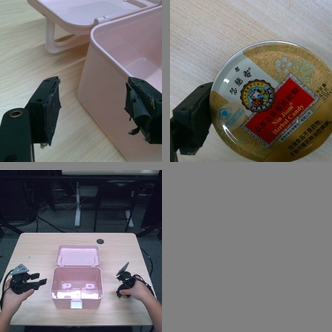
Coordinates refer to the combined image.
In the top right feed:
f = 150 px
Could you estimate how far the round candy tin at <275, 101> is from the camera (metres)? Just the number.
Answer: 0.068
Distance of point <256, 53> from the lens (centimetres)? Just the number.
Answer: 6.3
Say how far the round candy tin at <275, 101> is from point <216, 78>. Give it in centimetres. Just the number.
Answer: 2.9
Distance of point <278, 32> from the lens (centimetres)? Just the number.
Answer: 9.1
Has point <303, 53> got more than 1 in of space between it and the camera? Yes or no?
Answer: Yes
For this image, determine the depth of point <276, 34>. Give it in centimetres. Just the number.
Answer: 9.1
